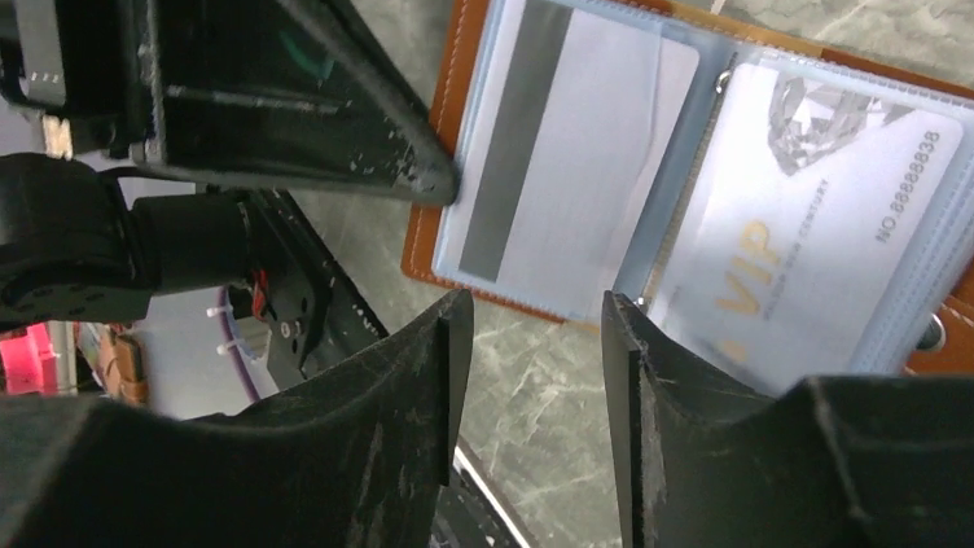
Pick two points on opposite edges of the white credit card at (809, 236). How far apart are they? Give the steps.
Real span ≈ 5.1 cm
Endpoints: (693, 195), (897, 267)
Span in pixels = √((897 − 693)² + (267 − 195)²) = 216 px
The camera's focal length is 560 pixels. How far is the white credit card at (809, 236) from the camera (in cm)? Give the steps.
Depth = focal length × real span / span in pixels = 560 × 5.1 / 216 = 13.2 cm
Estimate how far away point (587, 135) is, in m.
0.156
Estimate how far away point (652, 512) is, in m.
0.075
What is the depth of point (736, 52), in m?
0.145
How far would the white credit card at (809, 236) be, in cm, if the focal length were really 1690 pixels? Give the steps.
Depth = focal length × real span / span in pixels = 1690 × 5.1 / 216 = 39.9 cm
